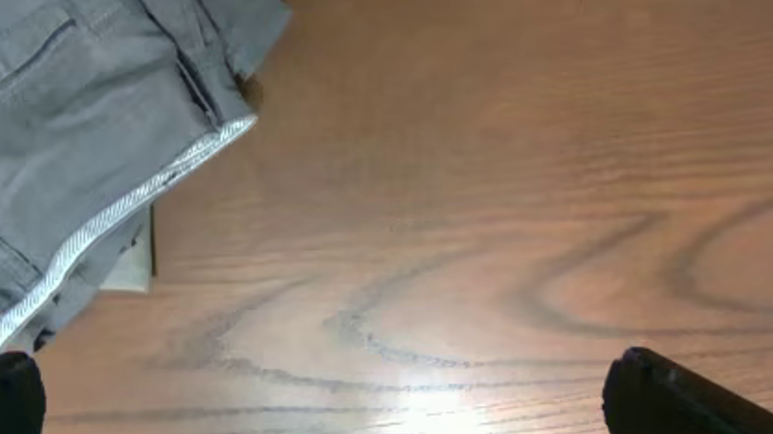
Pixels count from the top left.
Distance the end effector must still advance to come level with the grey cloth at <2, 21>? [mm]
Approximately 253 mm.
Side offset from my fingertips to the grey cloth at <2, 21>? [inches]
6.9 in to the left.
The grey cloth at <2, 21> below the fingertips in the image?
No.
